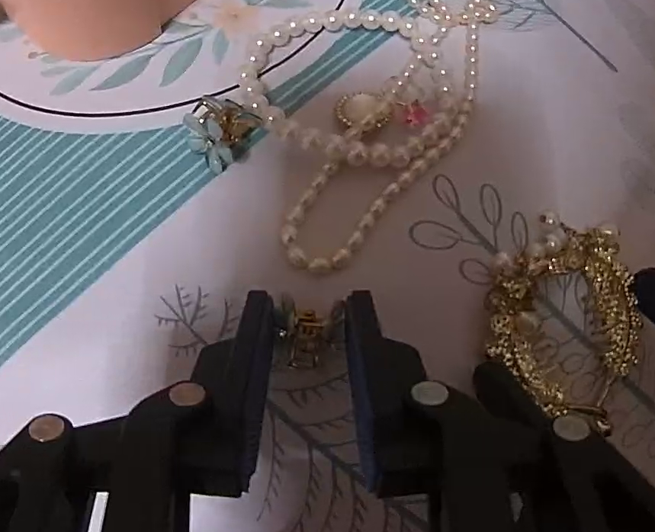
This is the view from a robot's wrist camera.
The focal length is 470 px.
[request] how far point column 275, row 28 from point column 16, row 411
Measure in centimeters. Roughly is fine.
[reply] 17
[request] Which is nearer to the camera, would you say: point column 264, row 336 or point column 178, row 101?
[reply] point column 264, row 336
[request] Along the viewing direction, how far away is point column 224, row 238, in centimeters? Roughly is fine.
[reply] 15
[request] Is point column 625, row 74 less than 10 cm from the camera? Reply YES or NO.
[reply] NO.
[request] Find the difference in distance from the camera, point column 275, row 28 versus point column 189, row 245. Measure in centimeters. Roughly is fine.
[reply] 2
